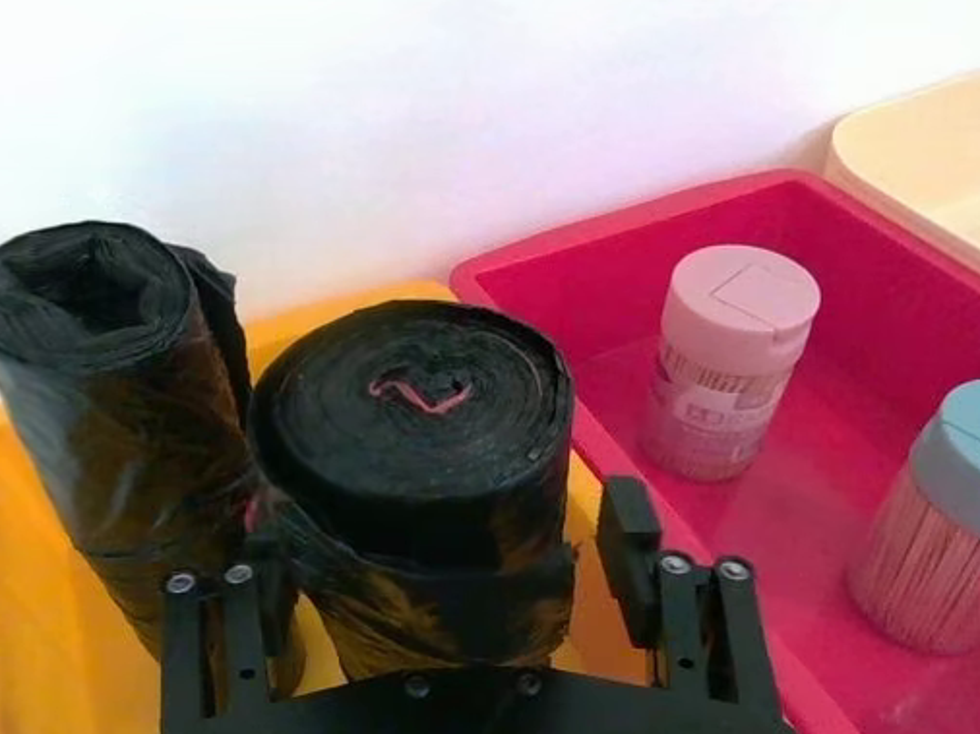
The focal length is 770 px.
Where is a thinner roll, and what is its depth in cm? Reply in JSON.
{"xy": [103, 361], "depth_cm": 12.9}
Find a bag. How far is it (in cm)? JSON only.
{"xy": [413, 394], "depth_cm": 11.2}
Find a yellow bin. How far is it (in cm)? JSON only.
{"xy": [8, 614], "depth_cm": 21.5}
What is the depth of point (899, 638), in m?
0.26
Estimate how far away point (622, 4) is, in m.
0.28
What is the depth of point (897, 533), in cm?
24.7
